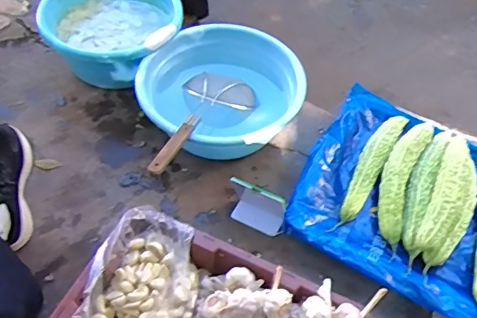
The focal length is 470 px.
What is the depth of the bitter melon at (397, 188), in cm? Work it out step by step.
Edges: (433, 128), (392, 256)
Physical span ≈ 30.2 cm
Span in the image = sqrt((433 - 392)^2 + (256 - 128)^2) = 134 px
Distance = focal length * physical span / span in the image = 470 * 30.2 / 134 = 105.9 cm
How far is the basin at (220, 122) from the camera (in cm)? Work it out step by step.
Edges: (134, 90), (307, 90)
Physical span ≈ 41.7 cm
Span in the image = 307 - 134 = 173 px
Distance = focal length * physical span / span in the image = 470 * 41.7 / 173 = 113.3 cm
